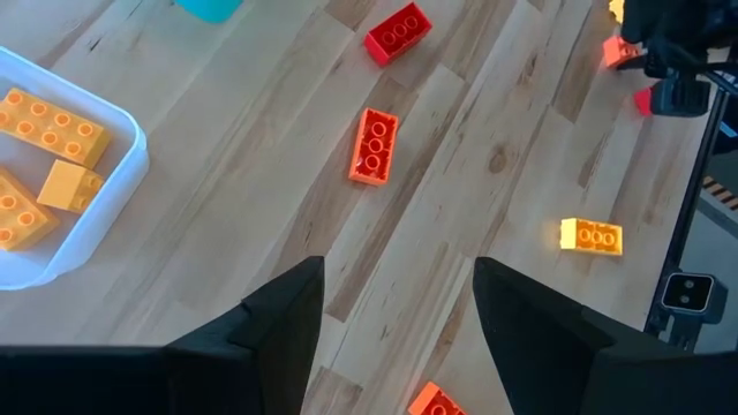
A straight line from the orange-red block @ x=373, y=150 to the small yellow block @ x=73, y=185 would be 0.233 m long.
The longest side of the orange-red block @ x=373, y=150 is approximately 0.068 m.
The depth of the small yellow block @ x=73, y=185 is 0.259 m.
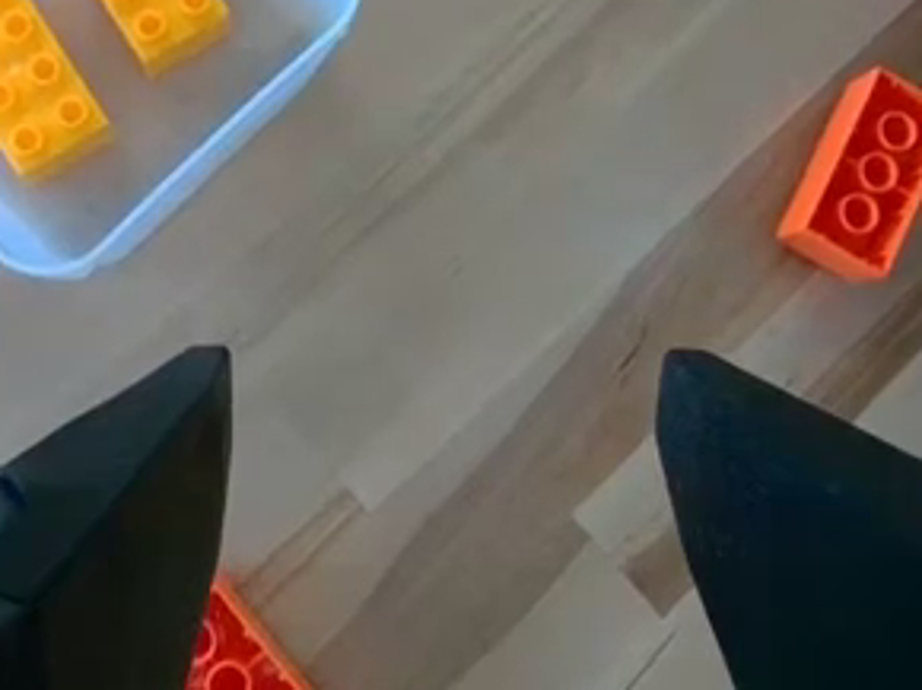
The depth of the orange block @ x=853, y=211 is 0.342 m.
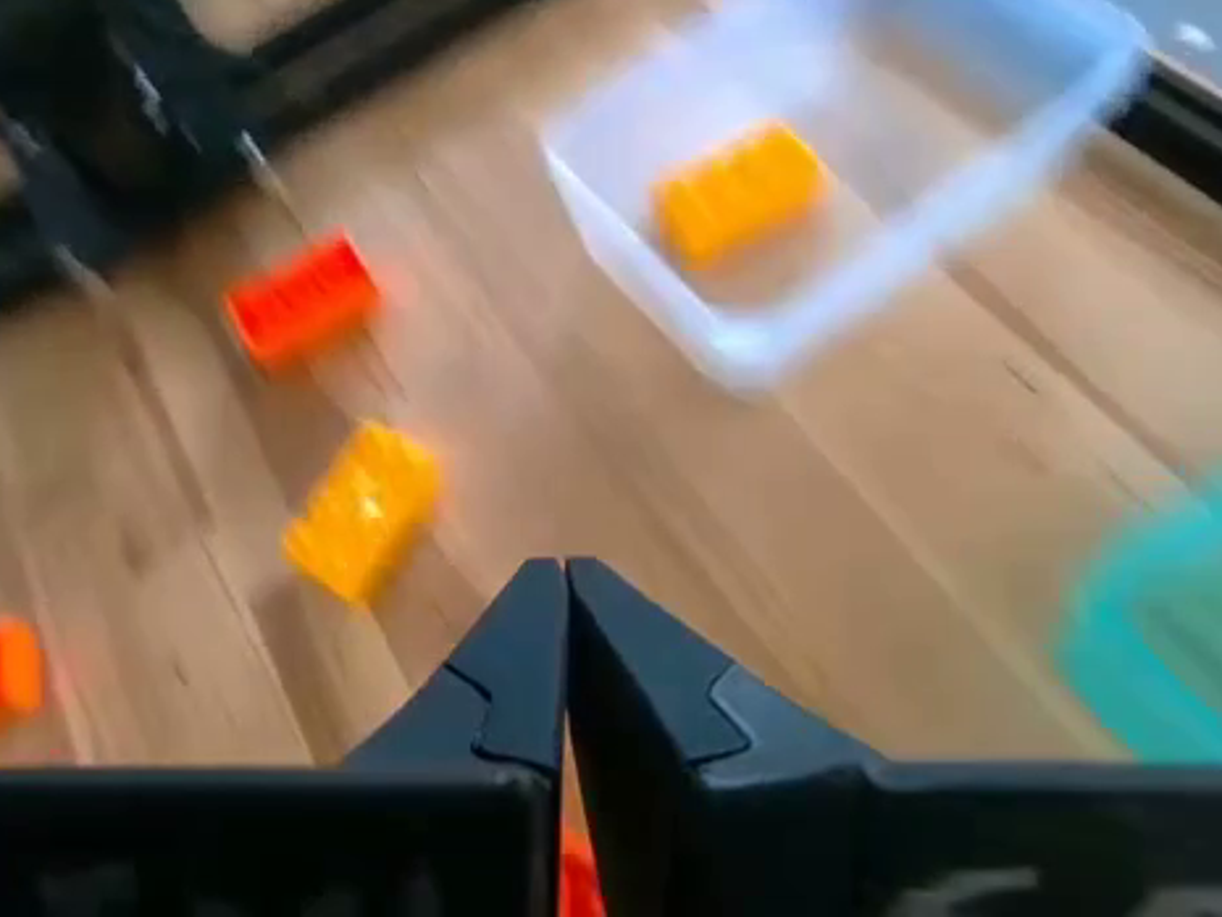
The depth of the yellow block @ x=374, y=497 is 0.334 m.
